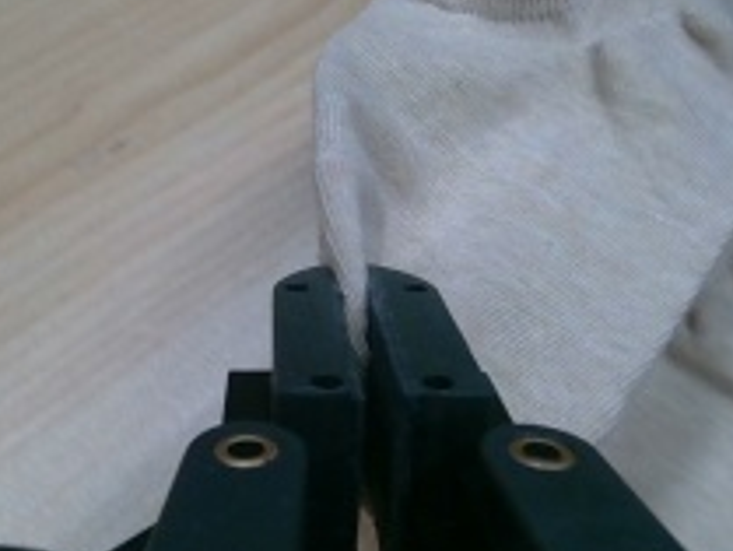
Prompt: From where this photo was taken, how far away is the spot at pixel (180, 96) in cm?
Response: 22.8 centimeters

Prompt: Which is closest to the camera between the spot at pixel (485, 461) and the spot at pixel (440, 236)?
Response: the spot at pixel (485, 461)

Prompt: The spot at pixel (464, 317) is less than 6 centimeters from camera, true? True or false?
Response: false

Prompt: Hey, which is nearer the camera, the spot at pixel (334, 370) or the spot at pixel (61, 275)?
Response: the spot at pixel (334, 370)

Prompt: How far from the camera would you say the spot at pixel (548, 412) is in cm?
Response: 10.3 centimeters

